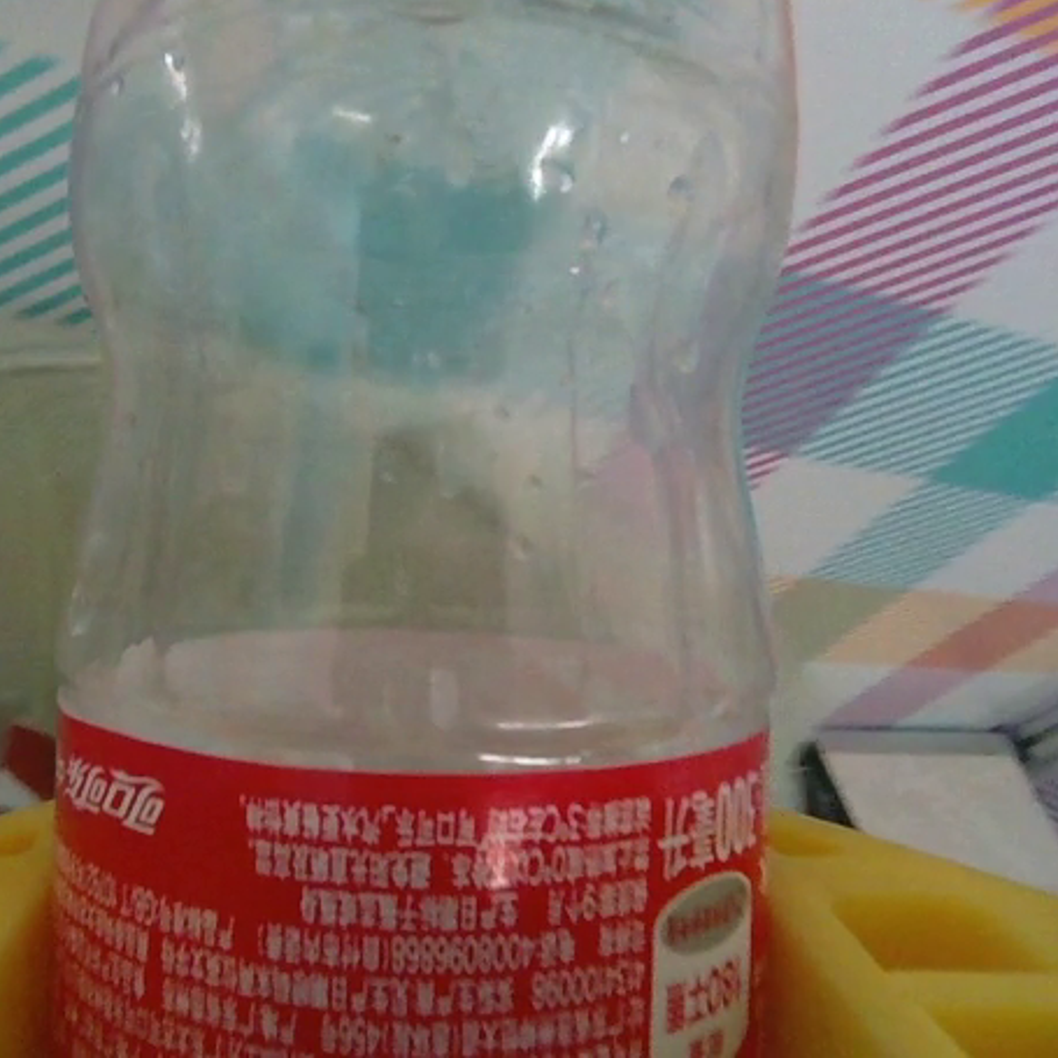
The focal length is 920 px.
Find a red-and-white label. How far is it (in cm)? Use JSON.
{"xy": [254, 908], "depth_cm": 5.5}
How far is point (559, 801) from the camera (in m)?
0.056
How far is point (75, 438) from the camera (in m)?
0.266
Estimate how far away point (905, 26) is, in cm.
24.8
